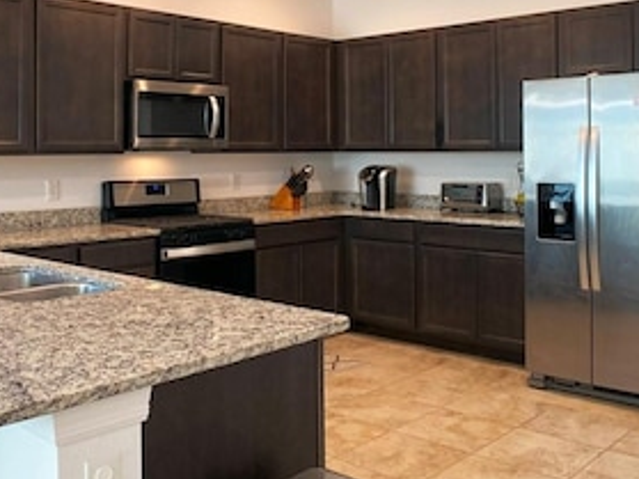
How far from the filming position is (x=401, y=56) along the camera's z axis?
5.31m

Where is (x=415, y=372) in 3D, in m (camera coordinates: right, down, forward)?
(0.55, 0.75, 4.57)

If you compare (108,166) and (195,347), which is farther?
(108,166)

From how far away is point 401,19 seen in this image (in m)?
5.63

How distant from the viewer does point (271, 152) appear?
18.2 feet

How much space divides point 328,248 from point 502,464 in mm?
2250

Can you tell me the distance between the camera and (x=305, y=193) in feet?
18.8

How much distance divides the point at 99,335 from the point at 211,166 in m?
3.55

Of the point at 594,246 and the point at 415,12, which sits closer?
the point at 594,246

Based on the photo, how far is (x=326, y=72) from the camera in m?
5.58

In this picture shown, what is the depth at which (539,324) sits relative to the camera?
167 inches

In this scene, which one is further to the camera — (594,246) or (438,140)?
(438,140)

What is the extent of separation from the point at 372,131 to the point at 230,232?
5.21 ft

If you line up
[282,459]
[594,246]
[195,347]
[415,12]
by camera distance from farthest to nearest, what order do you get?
[415,12]
[594,246]
[282,459]
[195,347]

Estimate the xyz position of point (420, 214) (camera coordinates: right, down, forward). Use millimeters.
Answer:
(672, -186, 5152)

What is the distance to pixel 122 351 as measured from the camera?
155cm

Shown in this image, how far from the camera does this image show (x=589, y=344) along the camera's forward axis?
4.08 m

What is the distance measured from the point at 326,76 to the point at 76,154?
2.15 meters

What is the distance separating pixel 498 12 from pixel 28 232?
3.36 meters

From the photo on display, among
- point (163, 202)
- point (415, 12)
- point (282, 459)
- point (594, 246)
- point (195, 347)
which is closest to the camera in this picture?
point (195, 347)

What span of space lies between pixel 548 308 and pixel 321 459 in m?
2.48

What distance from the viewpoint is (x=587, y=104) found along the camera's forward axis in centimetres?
391

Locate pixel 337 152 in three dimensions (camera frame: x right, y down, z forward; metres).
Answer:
(0.14, -0.70, 5.93)
